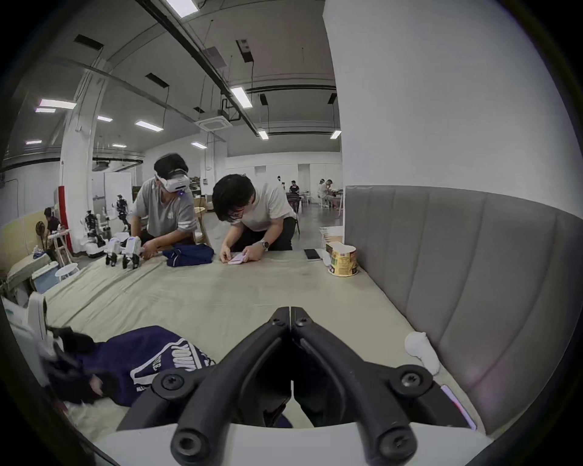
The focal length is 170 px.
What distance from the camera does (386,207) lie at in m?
0.519

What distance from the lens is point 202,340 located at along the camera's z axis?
0.360m

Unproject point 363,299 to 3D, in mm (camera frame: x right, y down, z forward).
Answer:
(242, 225, 528)

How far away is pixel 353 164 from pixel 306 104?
8375 mm

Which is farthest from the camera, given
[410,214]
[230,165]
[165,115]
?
[230,165]

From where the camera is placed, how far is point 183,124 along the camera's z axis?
695.7cm

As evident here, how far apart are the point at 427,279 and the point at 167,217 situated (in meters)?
1.466

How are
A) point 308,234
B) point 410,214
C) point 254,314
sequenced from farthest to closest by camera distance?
point 308,234 > point 254,314 > point 410,214

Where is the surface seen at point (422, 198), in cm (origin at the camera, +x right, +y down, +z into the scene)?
(32.6, -8.7, 34.5)

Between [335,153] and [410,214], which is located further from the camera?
[335,153]

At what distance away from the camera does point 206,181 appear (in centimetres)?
884.4

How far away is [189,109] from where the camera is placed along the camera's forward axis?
5.890 meters

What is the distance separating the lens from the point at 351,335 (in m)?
0.385

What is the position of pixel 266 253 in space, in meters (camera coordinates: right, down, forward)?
(-0.147, 0.117, 1.003)

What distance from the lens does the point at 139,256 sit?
870mm

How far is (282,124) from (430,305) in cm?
1030.6

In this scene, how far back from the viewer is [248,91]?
3600 mm

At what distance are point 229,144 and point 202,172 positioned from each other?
2243 mm

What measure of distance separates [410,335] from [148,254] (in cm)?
137.5

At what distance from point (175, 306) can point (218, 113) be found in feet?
19.217

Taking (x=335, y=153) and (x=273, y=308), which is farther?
(x=335, y=153)

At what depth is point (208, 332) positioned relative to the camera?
0.392m

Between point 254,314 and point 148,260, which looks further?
point 148,260
